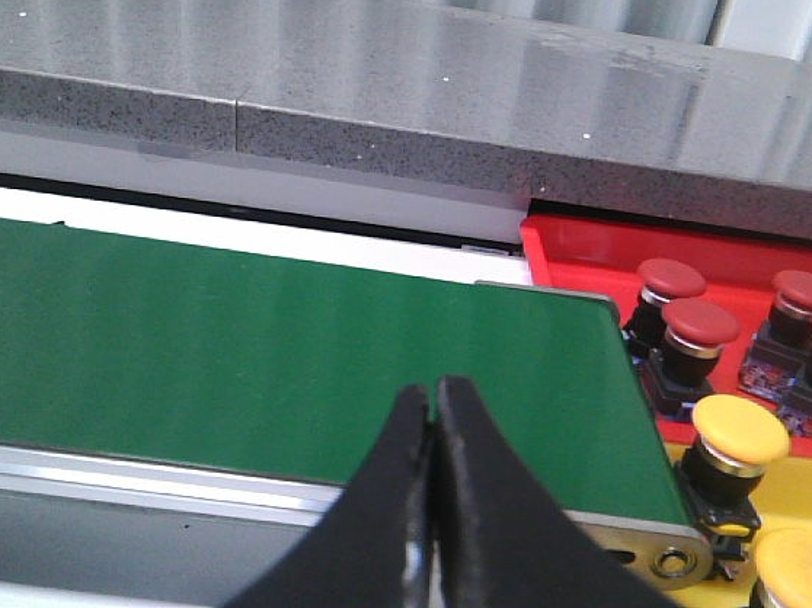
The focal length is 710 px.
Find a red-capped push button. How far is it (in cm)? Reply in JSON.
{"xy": [671, 280], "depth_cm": 40.3}
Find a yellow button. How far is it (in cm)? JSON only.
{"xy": [806, 572], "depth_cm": 23.2}
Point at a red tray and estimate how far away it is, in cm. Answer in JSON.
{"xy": [574, 252], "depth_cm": 56.0}
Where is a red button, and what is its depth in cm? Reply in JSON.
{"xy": [697, 320], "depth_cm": 36.4}
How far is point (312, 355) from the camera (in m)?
0.306
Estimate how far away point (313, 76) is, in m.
0.595
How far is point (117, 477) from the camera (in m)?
0.245
